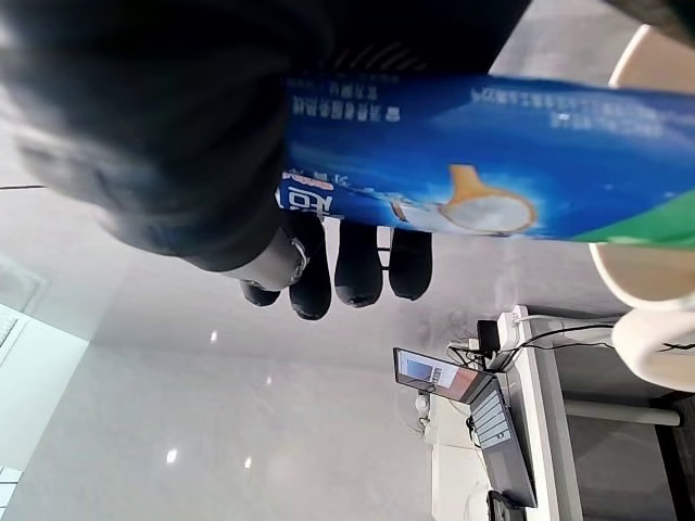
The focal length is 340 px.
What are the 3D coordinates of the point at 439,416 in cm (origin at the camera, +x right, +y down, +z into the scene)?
(38.4, 49.0, 120.6)

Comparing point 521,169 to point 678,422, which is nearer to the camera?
point 521,169

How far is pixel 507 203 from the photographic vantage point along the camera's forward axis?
8.6 centimetres

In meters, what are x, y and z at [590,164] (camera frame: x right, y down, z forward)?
(0.058, -0.025, 0.076)

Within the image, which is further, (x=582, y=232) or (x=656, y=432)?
(x=656, y=432)

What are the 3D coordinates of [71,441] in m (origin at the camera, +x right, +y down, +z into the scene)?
(-1.231, 0.777, 1.617)

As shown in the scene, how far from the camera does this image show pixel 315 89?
80mm

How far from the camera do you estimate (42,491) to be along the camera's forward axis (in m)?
1.521

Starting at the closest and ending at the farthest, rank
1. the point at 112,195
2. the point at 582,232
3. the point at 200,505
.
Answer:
1. the point at 112,195
2. the point at 582,232
3. the point at 200,505

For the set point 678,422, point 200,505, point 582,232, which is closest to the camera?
point 582,232

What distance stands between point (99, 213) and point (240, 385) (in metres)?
1.680

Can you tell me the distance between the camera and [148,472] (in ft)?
4.906

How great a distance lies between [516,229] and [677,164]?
3.4 centimetres

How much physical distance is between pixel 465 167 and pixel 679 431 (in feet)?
4.991

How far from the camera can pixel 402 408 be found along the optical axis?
146.1cm

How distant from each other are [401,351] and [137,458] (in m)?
1.369

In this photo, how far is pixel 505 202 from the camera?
3.38 inches

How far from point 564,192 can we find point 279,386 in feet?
5.335

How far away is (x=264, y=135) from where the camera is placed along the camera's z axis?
0.071 metres

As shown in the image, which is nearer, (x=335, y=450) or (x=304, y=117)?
(x=304, y=117)

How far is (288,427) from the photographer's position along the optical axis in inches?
59.10

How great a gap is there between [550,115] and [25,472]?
2.289m

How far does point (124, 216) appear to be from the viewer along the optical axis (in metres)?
0.069
